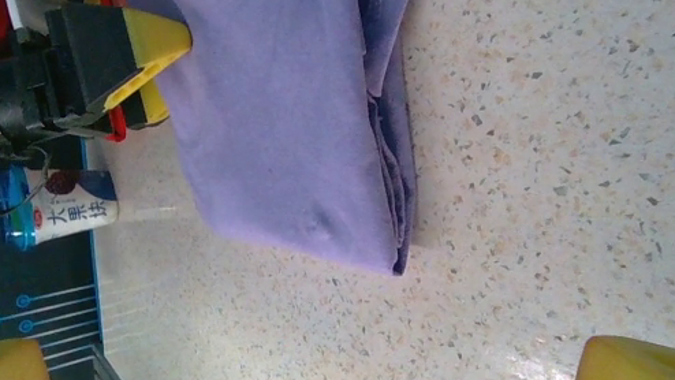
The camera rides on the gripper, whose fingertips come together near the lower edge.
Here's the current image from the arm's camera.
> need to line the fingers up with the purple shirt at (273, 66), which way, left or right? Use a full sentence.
Horizontally, the purple shirt at (273, 66) is offset from the gripper to the left.
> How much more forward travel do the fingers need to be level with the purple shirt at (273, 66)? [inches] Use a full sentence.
The approach depth from the fingertips to the purple shirt at (273, 66) is about 7.3 inches.
